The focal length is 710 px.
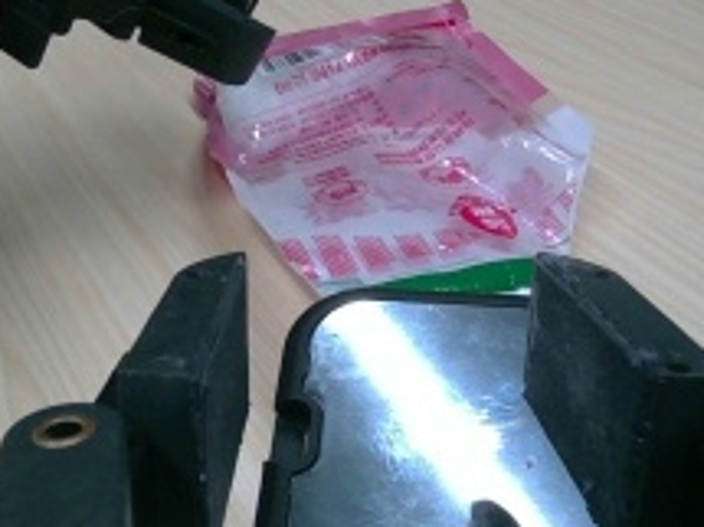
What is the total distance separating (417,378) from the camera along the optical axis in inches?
5.55

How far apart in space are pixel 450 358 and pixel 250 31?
0.455ft

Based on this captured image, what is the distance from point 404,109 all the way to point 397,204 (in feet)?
0.19

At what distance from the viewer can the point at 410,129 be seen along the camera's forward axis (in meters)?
0.29

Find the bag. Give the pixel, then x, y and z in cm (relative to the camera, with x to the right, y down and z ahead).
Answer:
[391,145], at (1.5, -4.7, 28.4)

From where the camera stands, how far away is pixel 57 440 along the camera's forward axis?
0.07m

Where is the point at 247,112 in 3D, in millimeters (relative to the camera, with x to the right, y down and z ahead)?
(-45, -64, 304)

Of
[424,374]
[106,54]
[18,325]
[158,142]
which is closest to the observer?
[424,374]

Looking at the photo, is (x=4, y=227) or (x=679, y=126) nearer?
(x=4, y=227)

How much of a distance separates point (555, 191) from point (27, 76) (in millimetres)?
283

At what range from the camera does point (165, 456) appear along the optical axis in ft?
0.23

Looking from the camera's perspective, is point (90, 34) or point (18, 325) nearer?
point (18, 325)

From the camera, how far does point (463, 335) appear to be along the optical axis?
14.4 centimetres

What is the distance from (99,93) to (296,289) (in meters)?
0.18

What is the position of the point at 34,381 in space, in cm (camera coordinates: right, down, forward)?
(-10.8, 4.0, 23.9)

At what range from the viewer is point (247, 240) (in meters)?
0.29

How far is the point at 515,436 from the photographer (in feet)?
0.40

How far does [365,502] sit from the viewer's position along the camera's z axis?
0.399 ft
